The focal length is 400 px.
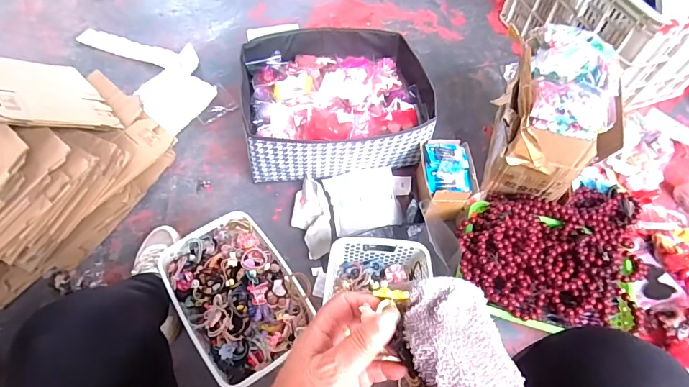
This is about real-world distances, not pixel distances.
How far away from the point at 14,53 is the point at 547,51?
140.8 cm

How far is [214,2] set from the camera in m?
1.36

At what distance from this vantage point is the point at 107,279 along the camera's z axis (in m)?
0.80

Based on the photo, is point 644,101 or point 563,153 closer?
point 563,153

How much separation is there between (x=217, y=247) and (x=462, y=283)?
0.60 metres

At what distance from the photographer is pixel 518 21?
4.192 feet

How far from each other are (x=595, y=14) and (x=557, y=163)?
523 mm

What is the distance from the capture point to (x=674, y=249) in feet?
2.73

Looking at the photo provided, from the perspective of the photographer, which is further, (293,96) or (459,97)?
(459,97)

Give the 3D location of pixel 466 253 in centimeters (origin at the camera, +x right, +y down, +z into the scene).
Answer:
(23.5, 11.6, 77.5)

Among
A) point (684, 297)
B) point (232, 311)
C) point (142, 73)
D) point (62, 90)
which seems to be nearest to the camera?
point (232, 311)

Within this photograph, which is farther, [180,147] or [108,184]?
[180,147]

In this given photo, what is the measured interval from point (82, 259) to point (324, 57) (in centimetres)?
70.8

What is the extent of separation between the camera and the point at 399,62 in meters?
1.03

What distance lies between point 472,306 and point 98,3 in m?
1.52

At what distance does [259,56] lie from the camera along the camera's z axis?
98.4 centimetres

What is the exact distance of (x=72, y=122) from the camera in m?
0.84

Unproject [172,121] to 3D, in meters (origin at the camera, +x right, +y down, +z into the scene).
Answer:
(-0.447, -0.188, 1.044)

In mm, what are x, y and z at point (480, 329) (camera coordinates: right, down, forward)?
(101, 101, 299)

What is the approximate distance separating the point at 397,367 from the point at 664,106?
1332 mm

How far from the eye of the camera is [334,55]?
1039 mm

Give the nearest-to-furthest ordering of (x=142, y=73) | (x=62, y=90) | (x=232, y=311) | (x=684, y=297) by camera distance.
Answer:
(x=232, y=311), (x=684, y=297), (x=62, y=90), (x=142, y=73)

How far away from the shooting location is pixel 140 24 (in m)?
1.26
